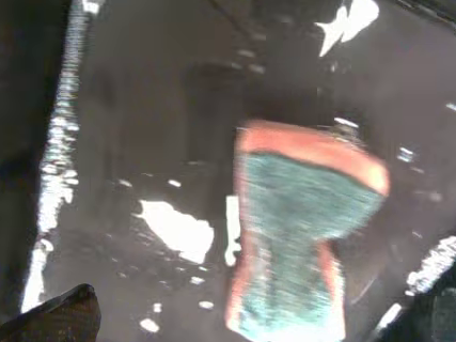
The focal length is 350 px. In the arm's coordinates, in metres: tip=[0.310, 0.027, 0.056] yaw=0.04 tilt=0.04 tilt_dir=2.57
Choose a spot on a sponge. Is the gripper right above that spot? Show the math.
Sponge: at (303, 245)
Where the gripper would land: (268, 232)
Error right in the picture ≈ 0.013 m
Error up in the picture ≈ -0.004 m
Picture right, in the arm's axes = (cos(yaw), sin(yaw)) = (cos(0.04), sin(0.04)) = (0.999, 0.040)
Picture up, in the arm's axes = (-sin(yaw), cos(yaw)) = (-0.040, 0.999)
Move = error right * picture right + error up * picture up = 0.013 * (0.999, 0.040) + (-0.004) * (-0.040, 0.999) = (0.013, -0.003) m
Goal = tip + move = (0.310, 0.027) + (0.013, -0.003) = (0.323, 0.024) m
Distance to move = sqrt(0.013^2 + (-0.003)^2) = 0.013 m
Lined up (within 0.02 m)? 0.013 < 0.02, so yes
